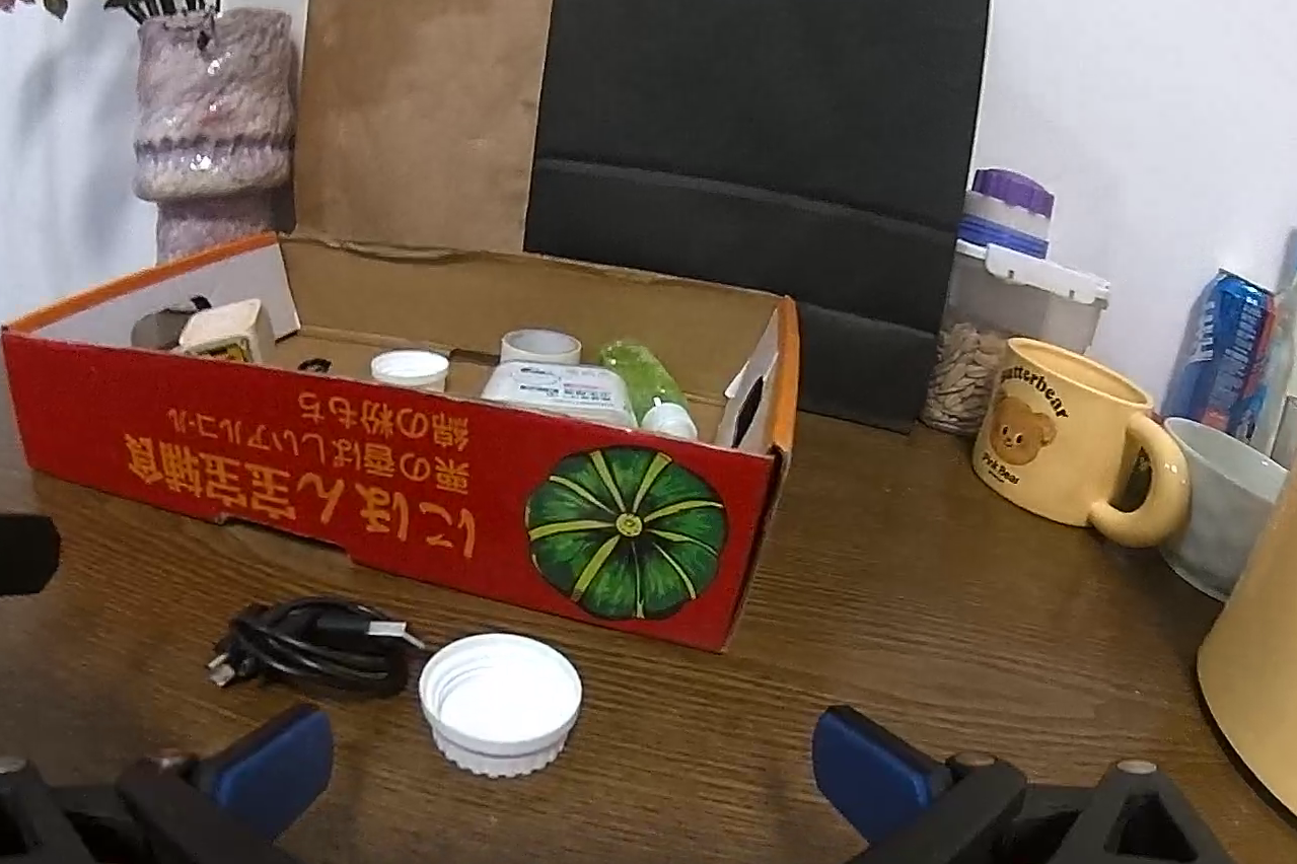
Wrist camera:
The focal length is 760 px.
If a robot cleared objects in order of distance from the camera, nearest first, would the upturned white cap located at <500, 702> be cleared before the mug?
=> yes
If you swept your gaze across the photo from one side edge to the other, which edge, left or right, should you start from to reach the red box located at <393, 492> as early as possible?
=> left
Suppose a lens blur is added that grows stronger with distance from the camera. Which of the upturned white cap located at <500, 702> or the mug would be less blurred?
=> the upturned white cap
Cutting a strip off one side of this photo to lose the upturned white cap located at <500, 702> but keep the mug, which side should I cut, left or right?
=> left
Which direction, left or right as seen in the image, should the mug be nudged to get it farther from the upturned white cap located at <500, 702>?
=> right
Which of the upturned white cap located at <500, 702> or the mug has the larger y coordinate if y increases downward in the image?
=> the upturned white cap
